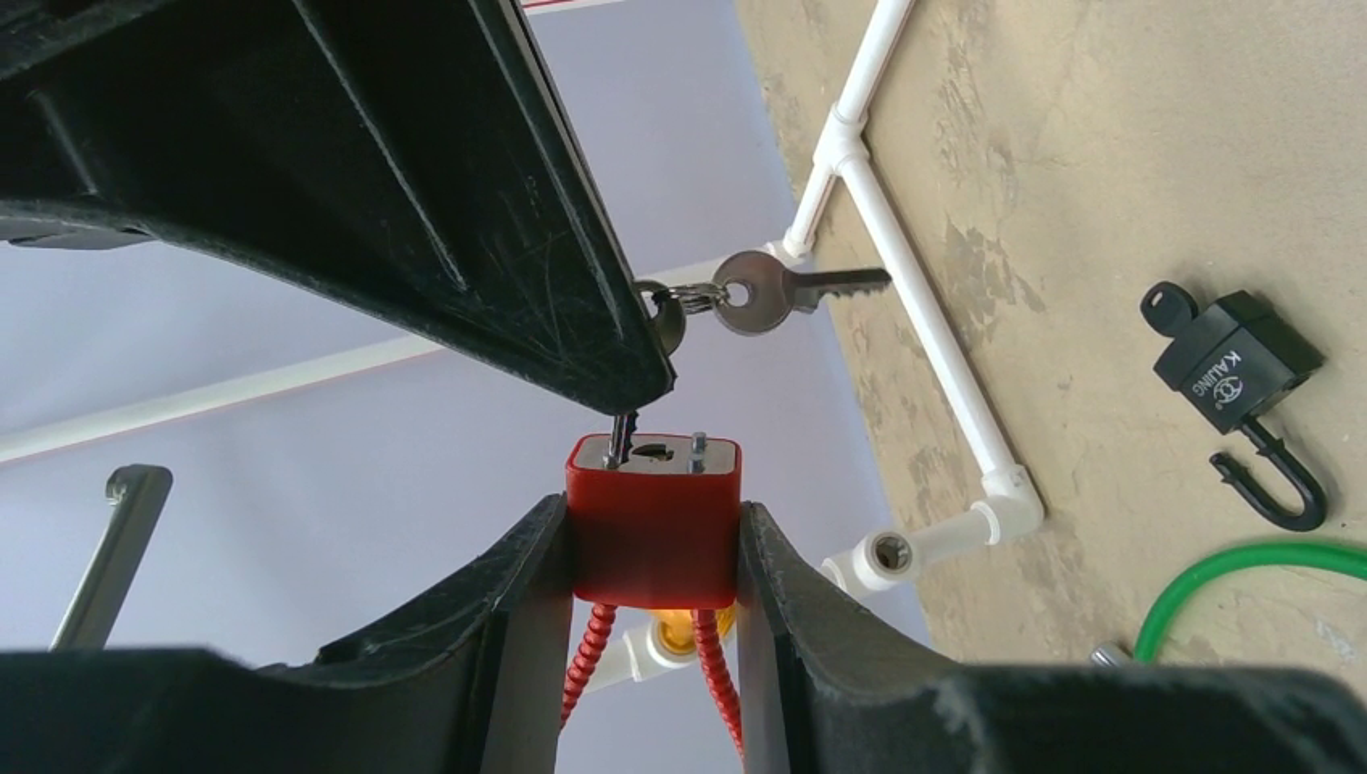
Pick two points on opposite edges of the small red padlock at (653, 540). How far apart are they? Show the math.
Physical span ≈ 3.3 cm
Opposite edges: (653, 436), (653, 608)
Apparent span = 608 − 436 = 172 px
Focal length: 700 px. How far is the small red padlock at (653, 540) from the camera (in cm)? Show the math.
Depth = focal length × physical span ÷ apparent span = 700 × 3.3 ÷ 172 = 13.4 cm
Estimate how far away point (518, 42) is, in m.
0.095
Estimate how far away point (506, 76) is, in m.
0.097
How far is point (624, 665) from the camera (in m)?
0.440
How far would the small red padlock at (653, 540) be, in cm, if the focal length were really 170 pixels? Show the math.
Depth = focal length × physical span ÷ apparent span = 170 × 3.3 ÷ 172 = 3.3 cm
